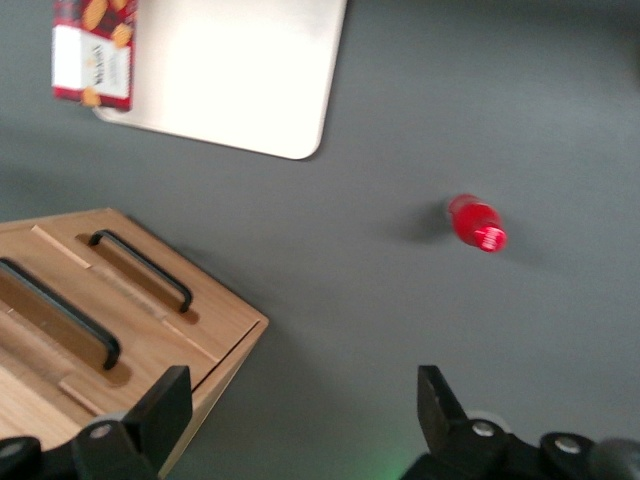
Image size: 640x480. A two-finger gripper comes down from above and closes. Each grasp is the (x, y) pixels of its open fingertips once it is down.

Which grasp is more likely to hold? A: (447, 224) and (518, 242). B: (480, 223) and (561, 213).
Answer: A

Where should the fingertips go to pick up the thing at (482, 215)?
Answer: [[450, 218], [519, 239]]

